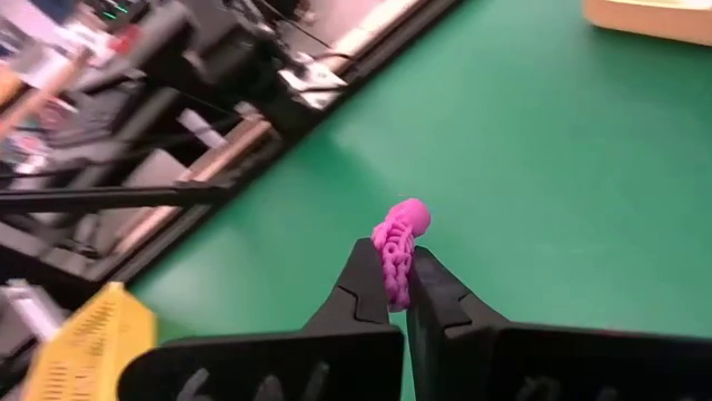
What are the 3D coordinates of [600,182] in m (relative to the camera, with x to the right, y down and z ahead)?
(0.157, -0.012, 0.234)

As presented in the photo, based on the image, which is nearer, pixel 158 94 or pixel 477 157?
pixel 477 157

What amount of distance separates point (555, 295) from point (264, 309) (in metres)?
0.237

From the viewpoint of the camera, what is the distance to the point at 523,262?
0.752ft

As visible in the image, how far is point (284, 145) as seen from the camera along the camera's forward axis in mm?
467

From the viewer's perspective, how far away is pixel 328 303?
70mm

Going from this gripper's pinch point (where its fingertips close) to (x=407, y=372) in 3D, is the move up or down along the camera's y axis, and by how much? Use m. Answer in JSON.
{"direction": "down", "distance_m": 0.090}

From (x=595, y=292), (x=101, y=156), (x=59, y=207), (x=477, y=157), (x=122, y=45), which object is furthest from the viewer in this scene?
(x=122, y=45)

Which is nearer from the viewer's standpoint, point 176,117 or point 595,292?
point 595,292

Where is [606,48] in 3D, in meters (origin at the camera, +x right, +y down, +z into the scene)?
(0.208, -0.128, 0.302)

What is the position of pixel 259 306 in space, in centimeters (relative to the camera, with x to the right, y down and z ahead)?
(-9.2, 9.7, 33.1)

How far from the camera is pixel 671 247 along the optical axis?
0.191 m

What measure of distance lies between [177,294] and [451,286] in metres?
0.415

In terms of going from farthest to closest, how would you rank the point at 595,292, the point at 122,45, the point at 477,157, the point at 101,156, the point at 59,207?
1. the point at 122,45
2. the point at 101,156
3. the point at 59,207
4. the point at 477,157
5. the point at 595,292

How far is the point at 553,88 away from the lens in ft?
1.000

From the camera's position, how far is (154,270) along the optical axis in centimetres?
47.0

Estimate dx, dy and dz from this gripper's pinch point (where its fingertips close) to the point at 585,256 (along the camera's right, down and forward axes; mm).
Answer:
(122, 14, 102)

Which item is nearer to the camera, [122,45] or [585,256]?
[585,256]

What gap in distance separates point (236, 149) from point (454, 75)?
0.319m

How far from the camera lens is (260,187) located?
45.3 centimetres

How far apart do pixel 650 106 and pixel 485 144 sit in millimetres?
113

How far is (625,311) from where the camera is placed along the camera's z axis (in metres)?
0.185

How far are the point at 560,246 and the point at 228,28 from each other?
38.5cm

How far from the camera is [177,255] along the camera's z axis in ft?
1.512

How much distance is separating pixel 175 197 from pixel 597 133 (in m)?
0.435

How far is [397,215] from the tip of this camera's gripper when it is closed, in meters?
0.015

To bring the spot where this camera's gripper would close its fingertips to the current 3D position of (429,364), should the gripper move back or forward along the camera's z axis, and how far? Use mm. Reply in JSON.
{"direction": "back", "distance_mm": 39}
